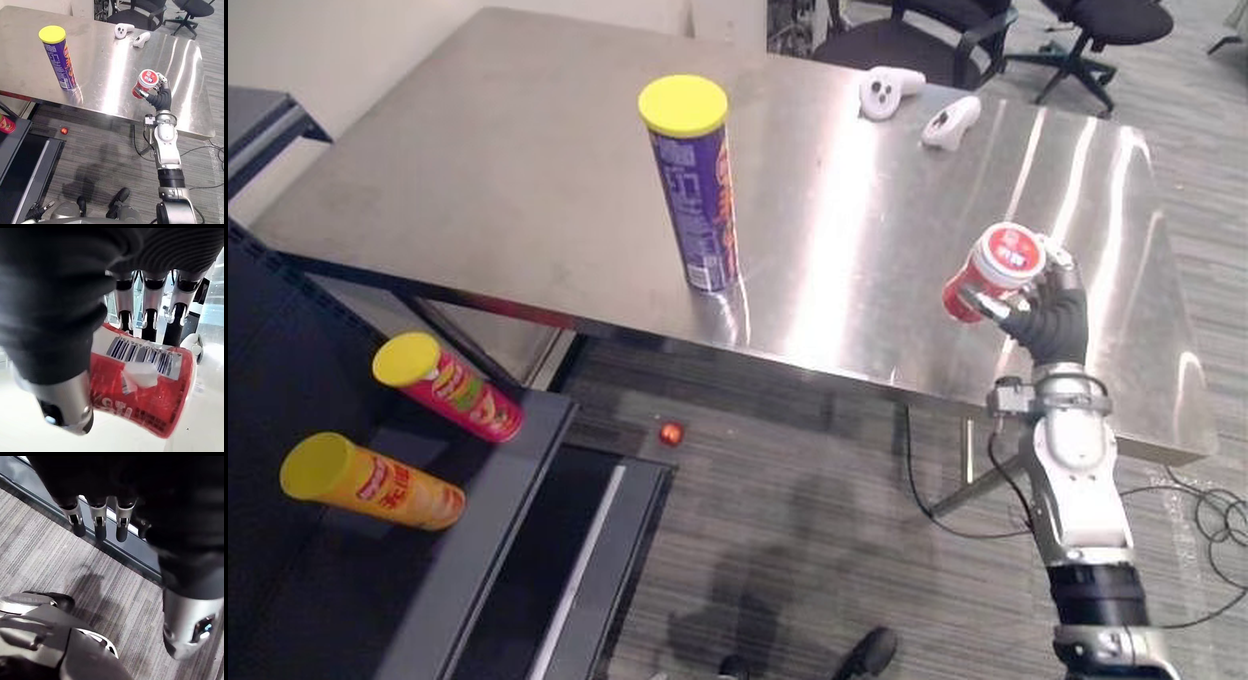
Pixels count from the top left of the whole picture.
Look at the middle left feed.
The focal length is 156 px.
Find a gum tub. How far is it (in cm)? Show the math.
Pixel: (144, 383)
Edges: (125, 418), (149, 342)
Size in the image = sqrt((149 - 125)^2 + (418 - 342)^2) = 80 px
Actual size ≈ 4.9 cm
Distance from the camera = focal length * actual size / size in the image = 156 * 4.9 / 80 = 9.6 cm
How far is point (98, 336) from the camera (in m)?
0.104
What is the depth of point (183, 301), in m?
0.128
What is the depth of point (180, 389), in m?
0.088
